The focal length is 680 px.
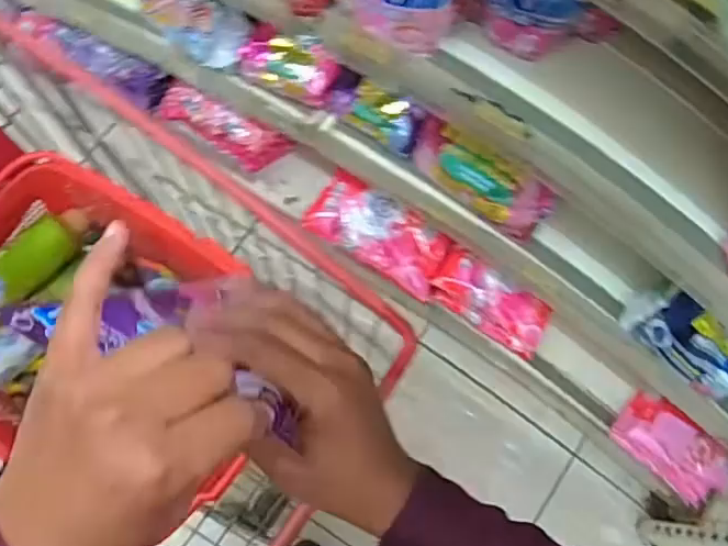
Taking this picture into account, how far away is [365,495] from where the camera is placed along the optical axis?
304 millimetres

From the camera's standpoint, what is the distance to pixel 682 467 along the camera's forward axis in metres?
1.115

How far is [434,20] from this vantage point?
640mm

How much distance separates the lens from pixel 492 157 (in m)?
0.817

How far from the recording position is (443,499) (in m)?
0.340

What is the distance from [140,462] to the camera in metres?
0.198
